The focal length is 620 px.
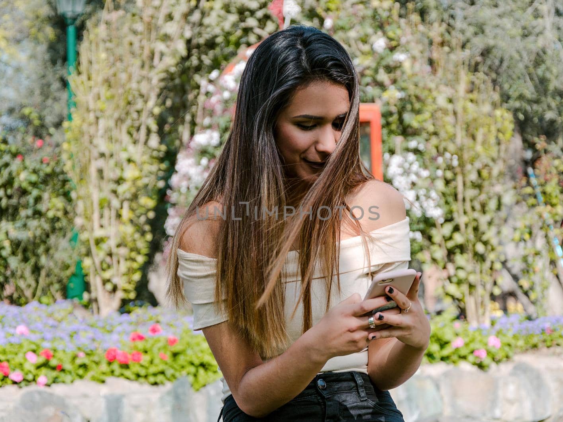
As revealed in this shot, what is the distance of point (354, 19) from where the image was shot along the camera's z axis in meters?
5.00

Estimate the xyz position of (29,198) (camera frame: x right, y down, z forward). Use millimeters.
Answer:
(-2221, -111, 5479)

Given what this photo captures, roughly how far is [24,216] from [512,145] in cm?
504

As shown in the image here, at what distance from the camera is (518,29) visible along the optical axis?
5.95 m

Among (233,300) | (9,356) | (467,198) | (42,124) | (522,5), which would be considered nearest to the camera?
(233,300)

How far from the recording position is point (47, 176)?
563 cm

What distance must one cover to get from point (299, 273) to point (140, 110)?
4.42m

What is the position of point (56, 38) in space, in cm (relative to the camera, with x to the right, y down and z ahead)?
(-279, -215, 771)

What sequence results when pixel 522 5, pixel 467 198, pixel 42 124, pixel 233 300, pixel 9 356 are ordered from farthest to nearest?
pixel 42 124
pixel 522 5
pixel 467 198
pixel 9 356
pixel 233 300

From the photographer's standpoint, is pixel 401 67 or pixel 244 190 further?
pixel 401 67

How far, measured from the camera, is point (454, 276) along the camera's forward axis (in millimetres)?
4849

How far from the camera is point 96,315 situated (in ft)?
16.4

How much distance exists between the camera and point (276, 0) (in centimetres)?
498

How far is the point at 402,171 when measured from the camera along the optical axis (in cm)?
481

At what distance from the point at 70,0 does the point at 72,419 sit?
3.77m

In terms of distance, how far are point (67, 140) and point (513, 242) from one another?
12.7 feet

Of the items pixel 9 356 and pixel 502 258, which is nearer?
pixel 9 356

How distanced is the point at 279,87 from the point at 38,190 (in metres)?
4.86

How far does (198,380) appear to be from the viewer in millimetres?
3271

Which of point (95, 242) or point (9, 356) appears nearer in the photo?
point (9, 356)

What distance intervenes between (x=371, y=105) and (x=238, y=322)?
342cm

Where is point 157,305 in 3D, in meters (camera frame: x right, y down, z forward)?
(-1.28, 0.98, 6.43)

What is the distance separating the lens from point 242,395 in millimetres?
1122
